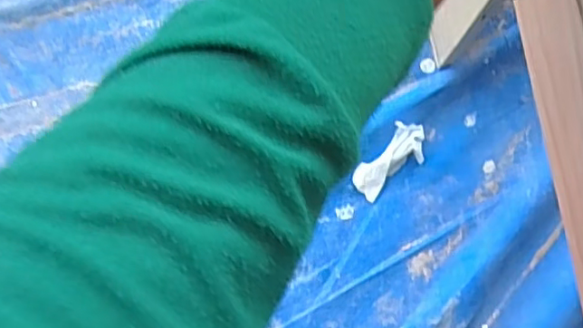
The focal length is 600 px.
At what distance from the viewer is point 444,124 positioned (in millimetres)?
847

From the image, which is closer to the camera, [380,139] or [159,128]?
[159,128]

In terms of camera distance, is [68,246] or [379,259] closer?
[68,246]

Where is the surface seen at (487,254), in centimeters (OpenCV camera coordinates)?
(27.2, 12.5, 83.7)

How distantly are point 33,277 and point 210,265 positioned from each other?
44mm

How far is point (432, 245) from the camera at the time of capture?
2.795ft

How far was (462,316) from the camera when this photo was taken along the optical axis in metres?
0.833

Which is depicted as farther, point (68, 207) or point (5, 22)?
point (5, 22)

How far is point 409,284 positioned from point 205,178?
73.5 cm

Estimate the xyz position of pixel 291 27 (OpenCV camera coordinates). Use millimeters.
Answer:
(0, -41, 179)

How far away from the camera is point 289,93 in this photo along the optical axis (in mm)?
176

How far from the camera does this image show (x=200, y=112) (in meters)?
0.165

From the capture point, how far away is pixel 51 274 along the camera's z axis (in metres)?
0.142

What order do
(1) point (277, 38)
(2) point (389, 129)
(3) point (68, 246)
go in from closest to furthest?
(3) point (68, 246) → (1) point (277, 38) → (2) point (389, 129)

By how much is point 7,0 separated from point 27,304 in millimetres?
910

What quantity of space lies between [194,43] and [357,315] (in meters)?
0.741

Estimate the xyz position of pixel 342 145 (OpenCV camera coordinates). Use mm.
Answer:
(16, -6, 188)

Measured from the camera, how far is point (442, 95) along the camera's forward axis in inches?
32.66

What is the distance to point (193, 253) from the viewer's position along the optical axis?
158 millimetres

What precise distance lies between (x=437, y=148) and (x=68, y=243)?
75.2cm

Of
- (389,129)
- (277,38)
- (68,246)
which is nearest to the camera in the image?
(68,246)

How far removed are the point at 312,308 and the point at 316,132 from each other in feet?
2.365

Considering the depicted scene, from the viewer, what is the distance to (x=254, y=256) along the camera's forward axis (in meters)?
0.174
